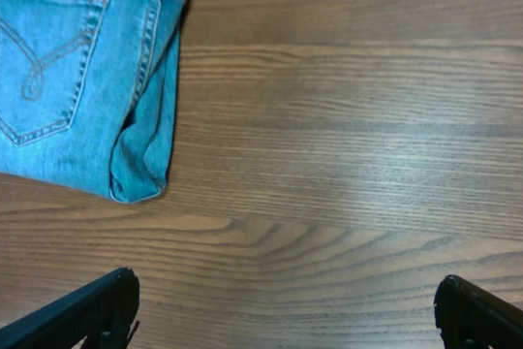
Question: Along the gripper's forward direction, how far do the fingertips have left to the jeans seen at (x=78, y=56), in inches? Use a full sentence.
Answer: The gripper's remaining advance to be level with the jeans seen at (x=78, y=56) is 8.5 in.

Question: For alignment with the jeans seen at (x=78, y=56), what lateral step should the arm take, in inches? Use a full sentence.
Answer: The left/right displacement of the jeans seen at (x=78, y=56) relative to the tool tip is 7.2 in left.

